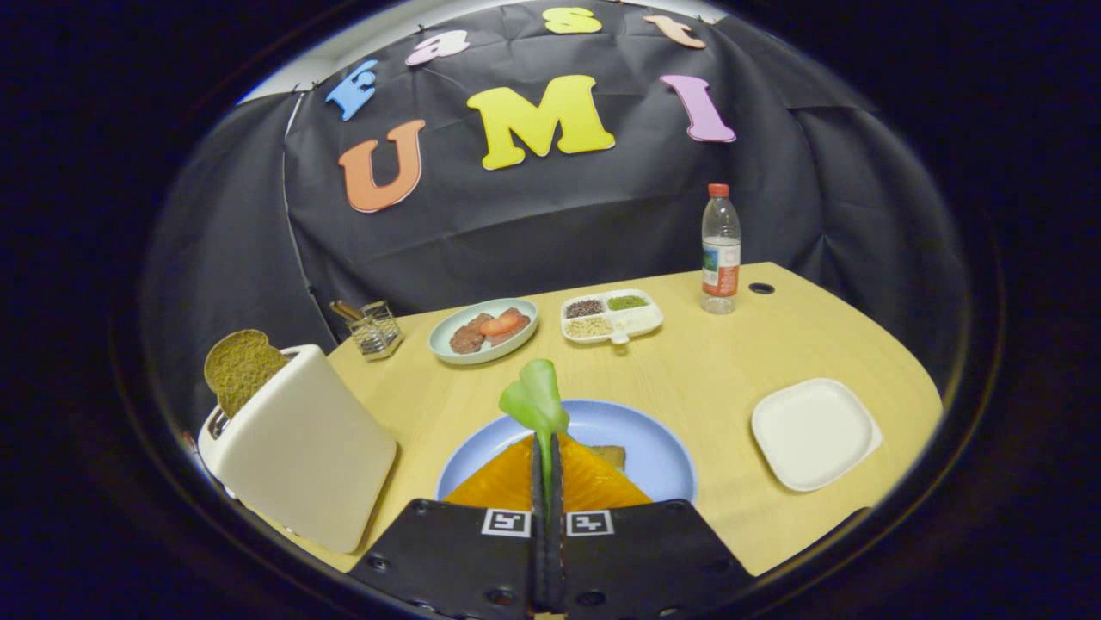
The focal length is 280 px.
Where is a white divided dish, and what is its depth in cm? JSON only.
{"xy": [641, 325], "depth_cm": 39.7}
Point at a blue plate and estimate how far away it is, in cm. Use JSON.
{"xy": [654, 452], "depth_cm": 19.1}
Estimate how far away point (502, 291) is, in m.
0.76
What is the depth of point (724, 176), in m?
0.58
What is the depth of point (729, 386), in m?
0.25
